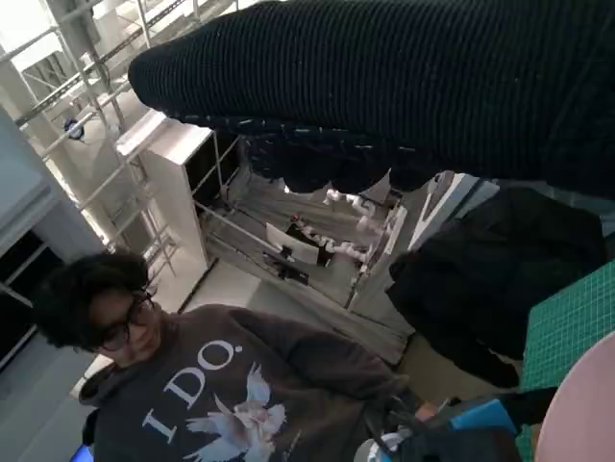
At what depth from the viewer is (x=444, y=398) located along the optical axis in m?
3.031

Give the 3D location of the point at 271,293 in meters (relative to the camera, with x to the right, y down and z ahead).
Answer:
(-0.462, 0.834, 5.117)

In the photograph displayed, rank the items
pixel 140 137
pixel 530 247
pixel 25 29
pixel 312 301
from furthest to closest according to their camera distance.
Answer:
pixel 312 301 → pixel 140 137 → pixel 25 29 → pixel 530 247

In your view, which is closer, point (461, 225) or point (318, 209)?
point (461, 225)

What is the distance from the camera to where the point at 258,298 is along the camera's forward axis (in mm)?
5070

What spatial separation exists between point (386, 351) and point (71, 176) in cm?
394.1

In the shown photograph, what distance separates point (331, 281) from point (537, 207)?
3.912 metres

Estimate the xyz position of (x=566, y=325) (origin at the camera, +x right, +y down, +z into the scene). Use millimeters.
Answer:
(335, 123, 495)

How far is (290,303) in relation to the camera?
5087 mm

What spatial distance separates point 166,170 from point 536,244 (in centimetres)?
312.0

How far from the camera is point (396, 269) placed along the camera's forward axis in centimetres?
151.4

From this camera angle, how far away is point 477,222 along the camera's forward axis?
1280mm

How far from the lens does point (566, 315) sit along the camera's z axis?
0.506 m

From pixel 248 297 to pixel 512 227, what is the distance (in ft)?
13.674

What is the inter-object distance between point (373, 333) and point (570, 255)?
12.669 ft

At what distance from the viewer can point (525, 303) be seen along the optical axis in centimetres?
117.5

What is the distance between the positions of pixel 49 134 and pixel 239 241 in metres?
2.860

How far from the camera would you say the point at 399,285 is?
1.500 meters

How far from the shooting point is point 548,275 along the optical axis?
1152 millimetres

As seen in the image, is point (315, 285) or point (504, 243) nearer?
point (504, 243)

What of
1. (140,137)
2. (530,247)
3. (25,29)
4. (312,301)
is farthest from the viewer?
(312,301)

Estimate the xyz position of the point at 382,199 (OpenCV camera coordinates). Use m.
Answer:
(0.917, -0.362, 4.635)

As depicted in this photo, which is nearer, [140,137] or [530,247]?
[530,247]
